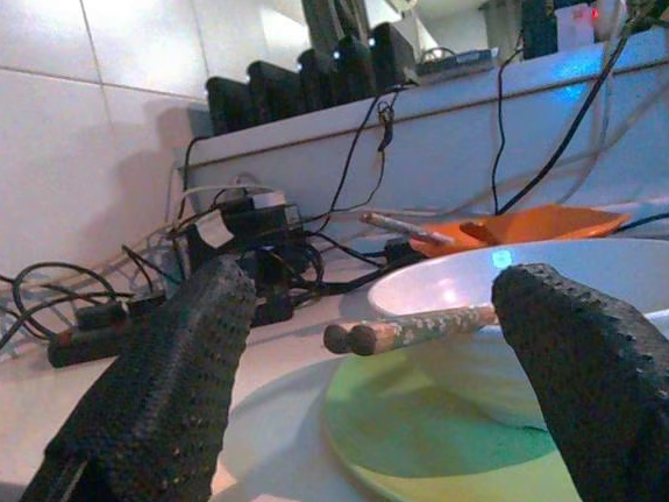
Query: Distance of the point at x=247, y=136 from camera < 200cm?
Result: yes
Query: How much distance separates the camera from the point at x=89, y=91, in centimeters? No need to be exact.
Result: about 66cm
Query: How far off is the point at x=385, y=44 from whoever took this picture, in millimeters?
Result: about 673mm
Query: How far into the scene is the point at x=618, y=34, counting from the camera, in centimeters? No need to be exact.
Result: about 53cm
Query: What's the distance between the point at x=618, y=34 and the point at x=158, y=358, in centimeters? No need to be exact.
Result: about 64cm
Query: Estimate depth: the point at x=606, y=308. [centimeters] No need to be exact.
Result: about 7cm
